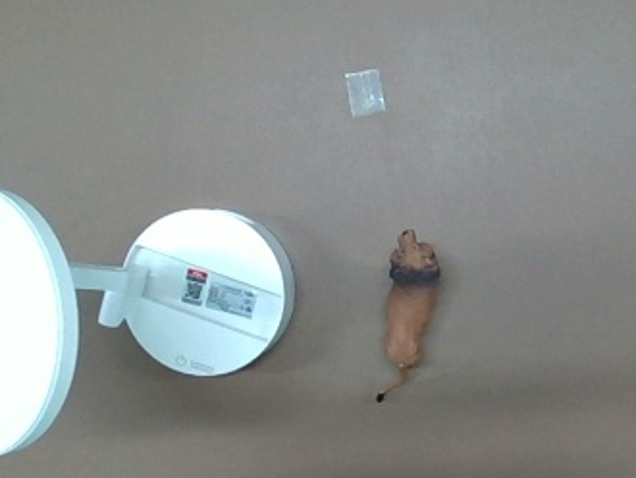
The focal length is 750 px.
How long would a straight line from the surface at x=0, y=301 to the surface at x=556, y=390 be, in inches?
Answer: 14.7
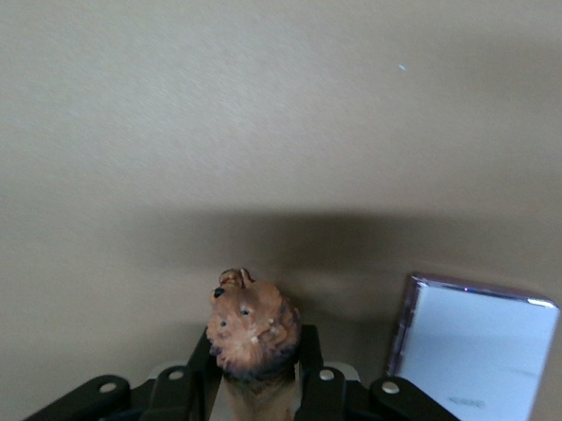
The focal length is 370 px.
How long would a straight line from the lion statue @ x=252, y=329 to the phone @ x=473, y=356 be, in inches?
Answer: 4.8
